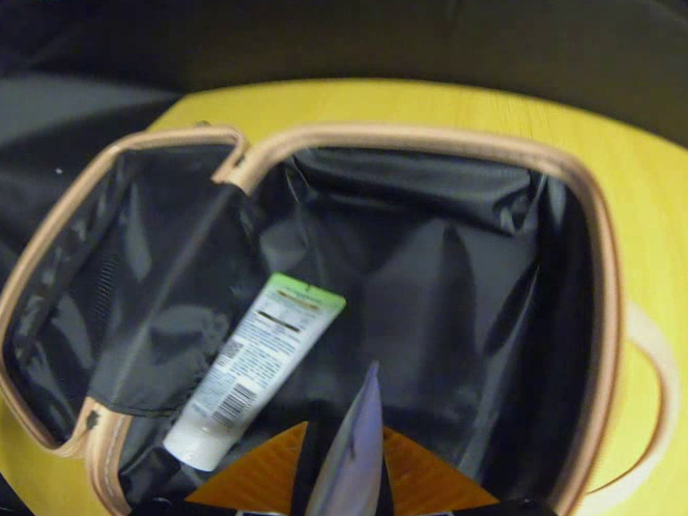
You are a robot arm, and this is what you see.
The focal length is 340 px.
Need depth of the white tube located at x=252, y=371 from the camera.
approximately 17 centimetres
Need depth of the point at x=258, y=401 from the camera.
approximately 16 centimetres
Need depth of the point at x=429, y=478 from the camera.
approximately 8 centimetres
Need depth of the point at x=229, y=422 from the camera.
approximately 15 centimetres
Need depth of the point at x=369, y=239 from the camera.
approximately 23 centimetres
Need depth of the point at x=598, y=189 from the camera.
approximately 14 centimetres
